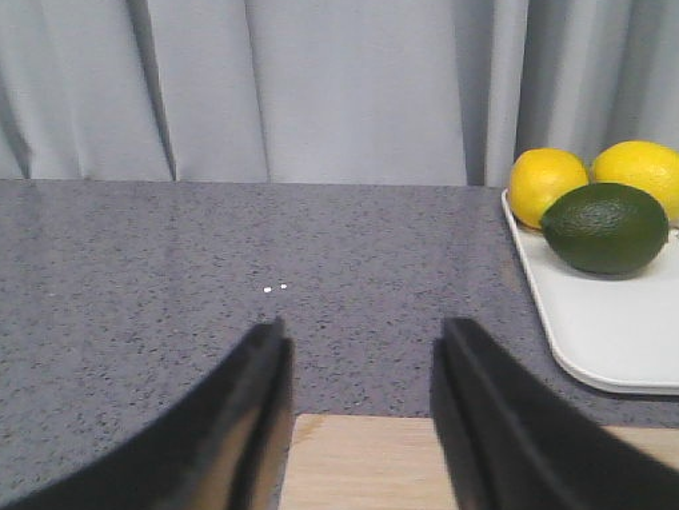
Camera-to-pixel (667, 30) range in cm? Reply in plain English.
Relative to the camera, pixel (667, 30) sits at a depth of 57.3cm.
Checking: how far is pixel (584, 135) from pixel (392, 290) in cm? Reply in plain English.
The real-world distance between pixel (584, 135) and pixel (392, 290) is approximately 28.9cm.
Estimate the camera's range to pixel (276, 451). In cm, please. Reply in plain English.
The distance from the camera to pixel (276, 451) is 10.6cm.
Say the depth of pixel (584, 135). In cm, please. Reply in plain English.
Pixel (584, 135) is at a depth of 62.4cm.
